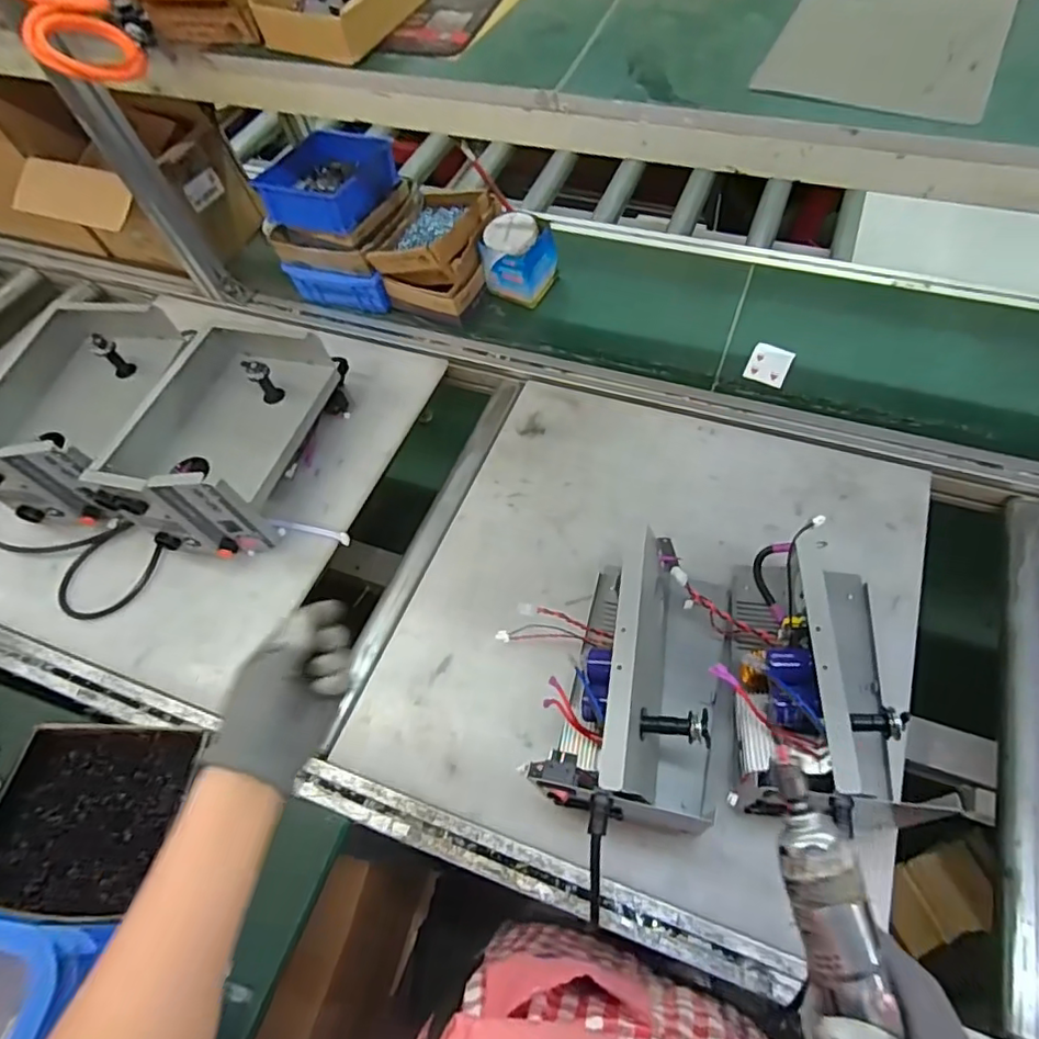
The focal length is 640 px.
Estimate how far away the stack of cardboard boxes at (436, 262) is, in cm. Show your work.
Edge pixels: (366, 256), (481, 256)
Actual span ≈ 19.0 cm
Apparent span = 481 - 366 = 115 px
Distance = focal length × actual span / apparent span = 640 × 19.0 / 115 = 105.7 cm
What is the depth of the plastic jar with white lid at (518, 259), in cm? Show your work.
Edge pixels: (521, 211), (521, 306)
Actual span ≈ 15.5 cm
Apparent span = 306 - 211 = 95 px
Distance = focal length × actual span / apparent span = 640 × 15.5 / 95 = 104.4 cm
